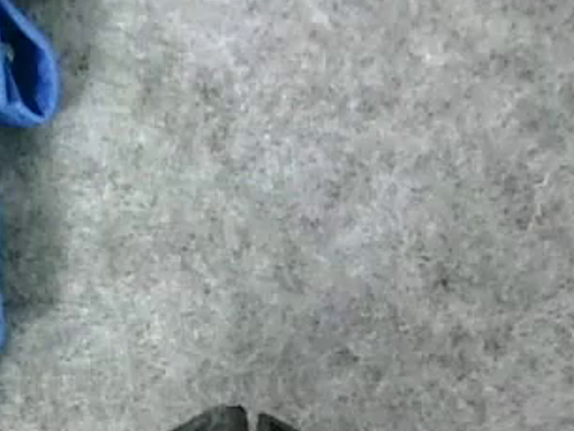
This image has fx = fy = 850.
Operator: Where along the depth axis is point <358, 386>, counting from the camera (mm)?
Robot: Roughly 136 millimetres
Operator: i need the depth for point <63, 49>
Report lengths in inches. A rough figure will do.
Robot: Roughly 6 inches
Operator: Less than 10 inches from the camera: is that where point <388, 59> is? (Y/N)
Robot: Y
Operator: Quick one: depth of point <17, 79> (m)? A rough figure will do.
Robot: Roughly 0.14 metres
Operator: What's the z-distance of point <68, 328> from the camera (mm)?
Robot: Roughly 139 millimetres
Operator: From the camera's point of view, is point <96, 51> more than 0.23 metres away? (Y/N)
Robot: N
